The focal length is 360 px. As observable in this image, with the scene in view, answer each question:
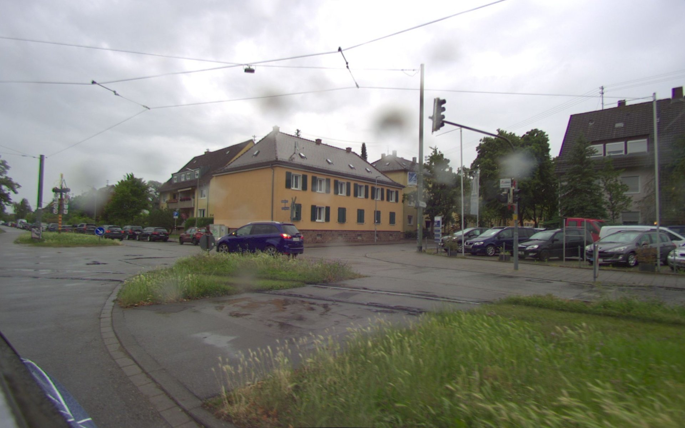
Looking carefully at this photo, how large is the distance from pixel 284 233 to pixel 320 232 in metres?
18.7

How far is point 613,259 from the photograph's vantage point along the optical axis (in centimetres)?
1494

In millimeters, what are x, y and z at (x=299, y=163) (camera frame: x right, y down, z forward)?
(-3464, -4395, 32735)

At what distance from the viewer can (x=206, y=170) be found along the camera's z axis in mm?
49784

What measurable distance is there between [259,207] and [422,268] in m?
20.5

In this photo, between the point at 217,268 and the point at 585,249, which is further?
the point at 585,249

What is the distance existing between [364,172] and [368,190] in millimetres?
2977

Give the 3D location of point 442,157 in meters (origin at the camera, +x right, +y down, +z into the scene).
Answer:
(13.44, -6.82, 45.48)

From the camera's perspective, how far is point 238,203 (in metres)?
33.8

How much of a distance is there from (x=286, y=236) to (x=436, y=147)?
38.2 metres

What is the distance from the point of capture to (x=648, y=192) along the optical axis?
28856 mm

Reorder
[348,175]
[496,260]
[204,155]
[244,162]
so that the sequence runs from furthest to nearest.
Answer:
[204,155] > [348,175] > [244,162] > [496,260]

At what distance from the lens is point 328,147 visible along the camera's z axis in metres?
41.9

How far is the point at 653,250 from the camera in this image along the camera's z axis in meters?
13.6

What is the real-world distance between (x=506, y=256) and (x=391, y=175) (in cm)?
3587

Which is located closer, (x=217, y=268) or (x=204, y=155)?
(x=217, y=268)

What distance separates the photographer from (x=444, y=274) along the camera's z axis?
12017 millimetres

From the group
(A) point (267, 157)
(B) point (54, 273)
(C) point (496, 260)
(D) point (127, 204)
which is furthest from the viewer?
(D) point (127, 204)

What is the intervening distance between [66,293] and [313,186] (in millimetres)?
26353

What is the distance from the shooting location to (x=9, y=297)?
22.6ft

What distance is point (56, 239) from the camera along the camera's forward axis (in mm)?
28168

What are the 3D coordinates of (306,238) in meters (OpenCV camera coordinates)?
(-1.40, 1.14, 16.08)

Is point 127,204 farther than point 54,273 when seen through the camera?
Yes
